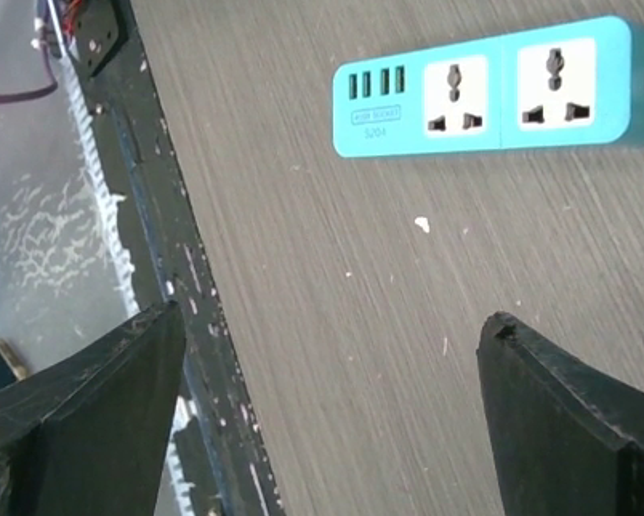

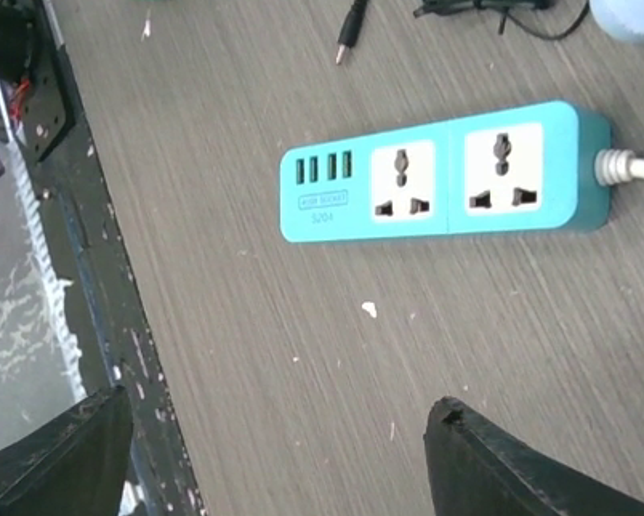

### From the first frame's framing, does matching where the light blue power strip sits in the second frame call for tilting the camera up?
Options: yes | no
yes

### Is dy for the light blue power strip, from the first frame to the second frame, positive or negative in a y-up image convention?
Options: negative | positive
negative

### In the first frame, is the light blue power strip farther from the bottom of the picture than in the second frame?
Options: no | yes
yes

